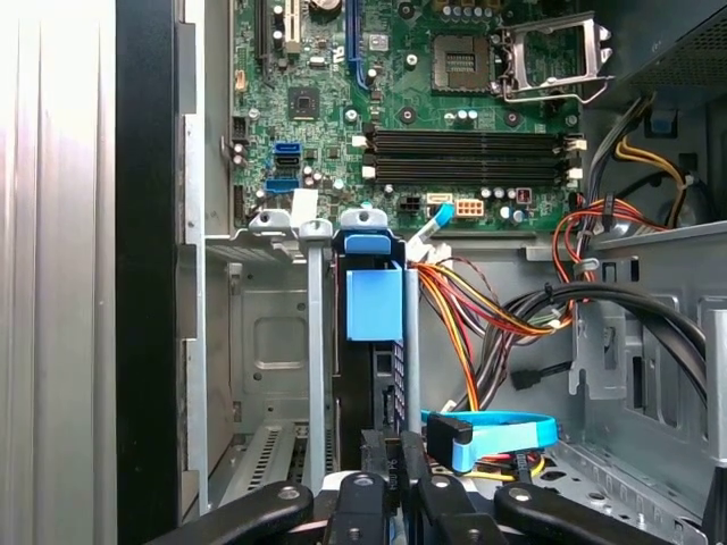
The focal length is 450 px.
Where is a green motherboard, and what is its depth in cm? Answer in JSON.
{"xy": [342, 82], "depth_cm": 31.3}
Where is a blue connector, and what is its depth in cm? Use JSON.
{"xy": [276, 186], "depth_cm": 30.4}
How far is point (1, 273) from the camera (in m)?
0.310
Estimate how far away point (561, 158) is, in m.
0.314
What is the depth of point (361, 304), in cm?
16.7
